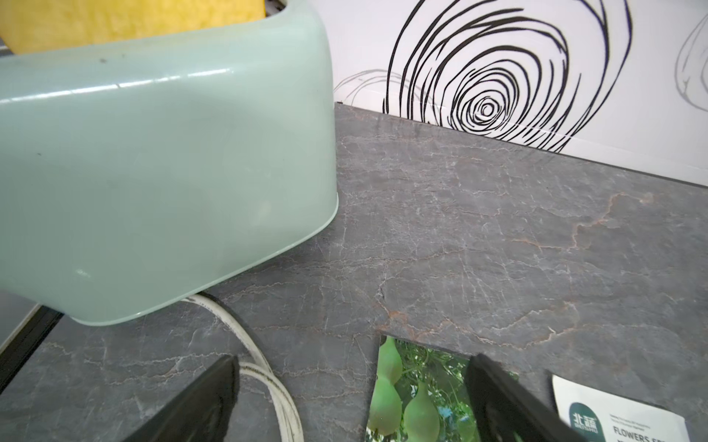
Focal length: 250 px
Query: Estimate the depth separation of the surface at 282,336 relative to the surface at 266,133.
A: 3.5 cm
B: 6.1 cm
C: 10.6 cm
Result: B
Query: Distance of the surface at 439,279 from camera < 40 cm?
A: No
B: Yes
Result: B
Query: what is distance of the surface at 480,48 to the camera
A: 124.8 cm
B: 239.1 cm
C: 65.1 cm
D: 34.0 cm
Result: D
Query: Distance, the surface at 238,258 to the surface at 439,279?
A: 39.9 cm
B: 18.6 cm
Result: B
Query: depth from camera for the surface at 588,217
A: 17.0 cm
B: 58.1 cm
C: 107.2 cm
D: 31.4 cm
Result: D
